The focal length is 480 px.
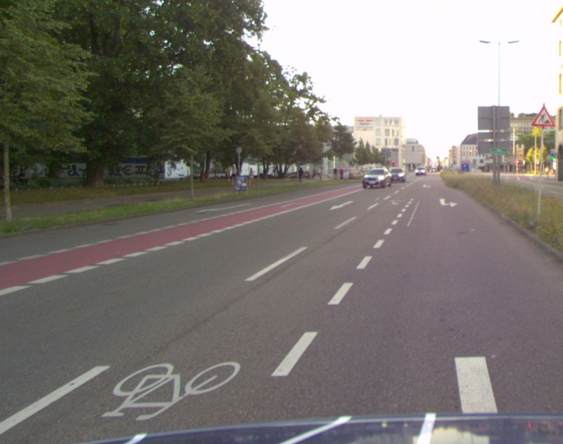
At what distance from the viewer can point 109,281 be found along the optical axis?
895cm

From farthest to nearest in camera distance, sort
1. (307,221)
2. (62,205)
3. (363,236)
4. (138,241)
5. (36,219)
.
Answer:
(62,205), (36,219), (307,221), (138,241), (363,236)

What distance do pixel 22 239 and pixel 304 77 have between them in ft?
167

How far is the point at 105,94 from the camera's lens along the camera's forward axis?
26.8m

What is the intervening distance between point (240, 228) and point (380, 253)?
21.7ft

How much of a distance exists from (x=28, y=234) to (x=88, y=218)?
3.75 meters

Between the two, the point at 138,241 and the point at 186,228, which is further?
the point at 186,228

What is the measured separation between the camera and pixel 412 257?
887cm

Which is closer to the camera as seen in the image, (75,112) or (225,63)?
(75,112)

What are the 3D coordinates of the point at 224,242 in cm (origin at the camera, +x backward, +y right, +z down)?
(-1270, -114, 43)

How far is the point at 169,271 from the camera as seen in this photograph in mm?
9372

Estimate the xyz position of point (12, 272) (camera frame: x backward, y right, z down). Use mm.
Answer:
(-10438, -4357, 795)

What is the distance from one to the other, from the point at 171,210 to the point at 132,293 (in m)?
14.8

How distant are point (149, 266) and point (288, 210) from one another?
10.9 m

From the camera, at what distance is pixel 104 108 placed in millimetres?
31729

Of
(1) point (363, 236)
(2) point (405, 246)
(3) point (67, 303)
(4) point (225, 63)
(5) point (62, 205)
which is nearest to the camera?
(3) point (67, 303)

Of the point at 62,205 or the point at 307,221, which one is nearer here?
the point at 307,221

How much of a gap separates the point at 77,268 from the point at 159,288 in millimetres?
2955

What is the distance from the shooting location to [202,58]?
2918 cm

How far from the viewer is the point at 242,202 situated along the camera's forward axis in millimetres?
27629

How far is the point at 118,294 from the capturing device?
25.9ft

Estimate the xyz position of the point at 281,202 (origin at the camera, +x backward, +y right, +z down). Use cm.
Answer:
(-2587, 30, -101)

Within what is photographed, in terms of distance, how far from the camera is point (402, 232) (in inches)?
483
